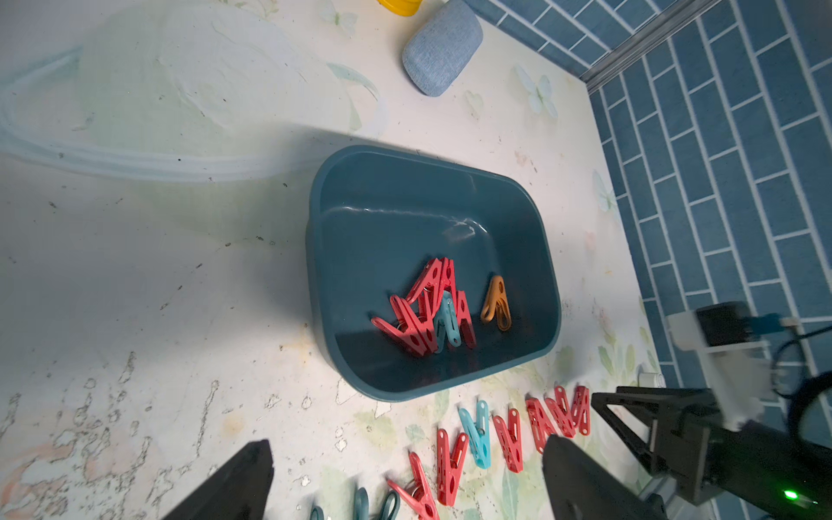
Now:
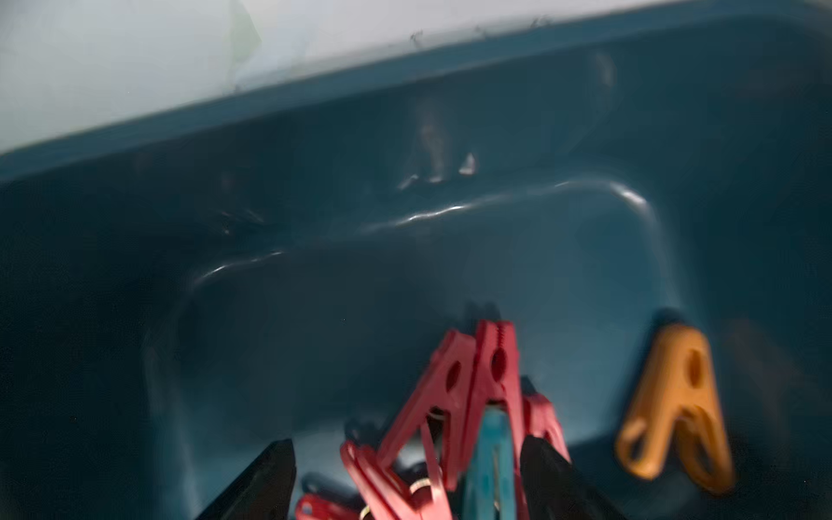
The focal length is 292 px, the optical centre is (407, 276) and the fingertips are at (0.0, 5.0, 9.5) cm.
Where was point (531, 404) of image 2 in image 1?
[457, 290]
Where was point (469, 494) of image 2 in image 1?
[438, 319]
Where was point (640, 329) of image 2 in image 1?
[486, 277]
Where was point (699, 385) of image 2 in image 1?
[502, 292]
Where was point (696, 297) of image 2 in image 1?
[500, 266]
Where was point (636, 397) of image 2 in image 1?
[486, 298]
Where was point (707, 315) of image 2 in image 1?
[503, 272]
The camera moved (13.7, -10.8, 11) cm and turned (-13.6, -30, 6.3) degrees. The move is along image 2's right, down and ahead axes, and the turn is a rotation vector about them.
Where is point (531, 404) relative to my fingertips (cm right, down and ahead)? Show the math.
Match in image 1: (457, 290)
Lens distortion: small
Corrected for the turn = (457, 290) rotated by (13.6, 30, -6.3) degrees = (651, 194)
Parallax in y = 194 - 404 = -210 px
Pixels from centre = 194 - 276 = -82 px
Depth = (focal length * move down - pixels from centre * move ahead) / parallax = (292 * (-10.8) - (-82) * 11) / (-210) = (-3153.6 - (-902)) / (-210) = -2251.6 / (-210) = 10.7 cm
Right of the camera ~ 4.6 cm
Down from the camera ~ 4.4 cm
From the fingertips = (right, down, depth) - fingertips = (4.6, 4.4, 10.7) - (0.0, 5.0, 9.5) = (4.6, -0.6, 1.2) cm
Between the fingers? maybe
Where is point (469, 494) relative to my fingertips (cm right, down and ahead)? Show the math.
Match in image 1: (438, 319)
Lens distortion: small
Corrected for the turn = (438, 319) rotated by (13.6, 30, -6.3) degrees = (621, 235)
Parallax in y = 235 - 494 = -259 px
Pixels from centre = 235 - 276 = -41 px
Depth = (focal length * move down - pixels from centre * move ahead) / parallax = (292 * (-10.8) - (-41) * 11) / (-259) = (-3153.6 - (-451)) / (-259) = -2702.6 / (-259) = 10.4 cm
Right of the camera ~ 2.2 cm
Down from the camera ~ 7.2 cm
From the fingertips = (right, down, depth) - fingertips = (2.2, 7.2, 10.4) - (0.0, 5.0, 9.5) = (2.2, 2.2, 0.9) cm
Between the fingers? no
